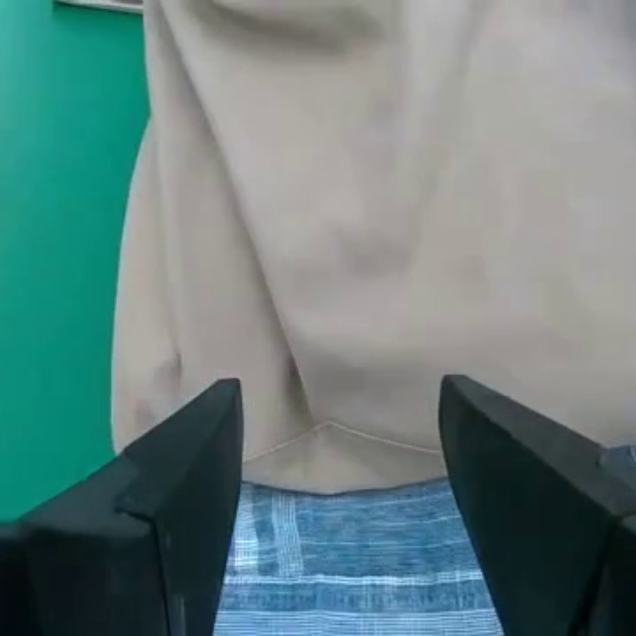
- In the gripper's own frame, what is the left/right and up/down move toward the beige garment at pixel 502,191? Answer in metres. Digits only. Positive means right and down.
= (+0.064, -0.027)
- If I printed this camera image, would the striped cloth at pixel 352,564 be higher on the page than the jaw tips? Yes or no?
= no
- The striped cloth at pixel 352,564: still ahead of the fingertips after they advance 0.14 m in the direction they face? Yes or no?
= no
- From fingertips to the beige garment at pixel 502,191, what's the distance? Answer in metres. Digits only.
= 0.124
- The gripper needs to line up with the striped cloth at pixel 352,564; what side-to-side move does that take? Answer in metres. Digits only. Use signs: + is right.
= +0.013
